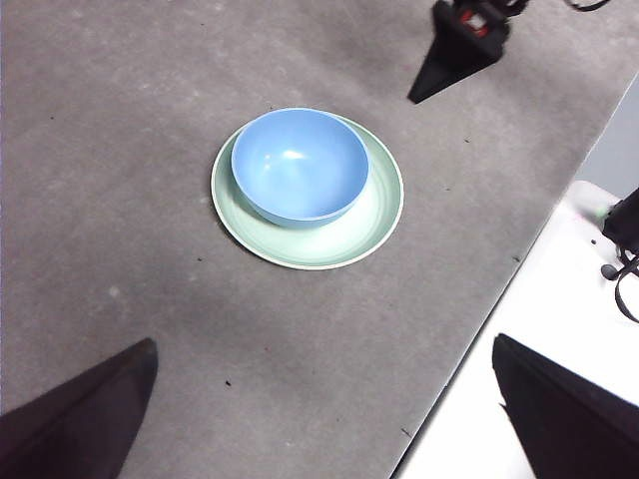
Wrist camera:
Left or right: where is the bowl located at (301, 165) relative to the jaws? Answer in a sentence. Relative to the gripper, the bowl located at (301, 165) is on the left.
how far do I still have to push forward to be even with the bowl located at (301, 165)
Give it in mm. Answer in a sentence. The axial distance from the jaws to the bowl located at (301, 165) is 394 mm.
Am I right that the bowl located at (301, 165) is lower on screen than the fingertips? No.
